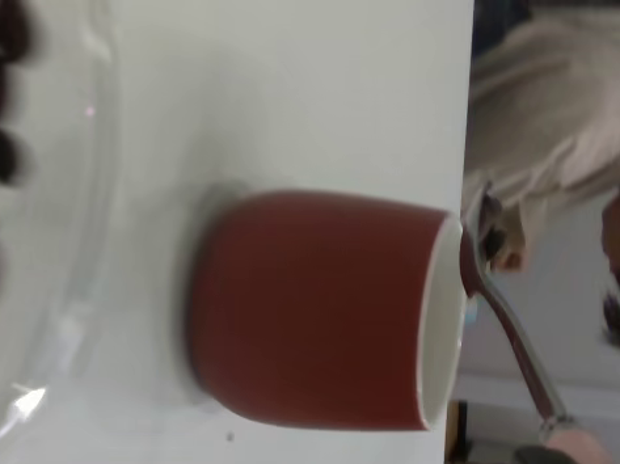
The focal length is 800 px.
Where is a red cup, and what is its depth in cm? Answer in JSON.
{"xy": [310, 309], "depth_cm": 27.1}
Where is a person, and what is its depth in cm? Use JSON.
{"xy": [591, 117], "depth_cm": 90.0}
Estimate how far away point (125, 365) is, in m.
0.268
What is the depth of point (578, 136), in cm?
90.3
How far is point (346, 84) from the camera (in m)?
0.435
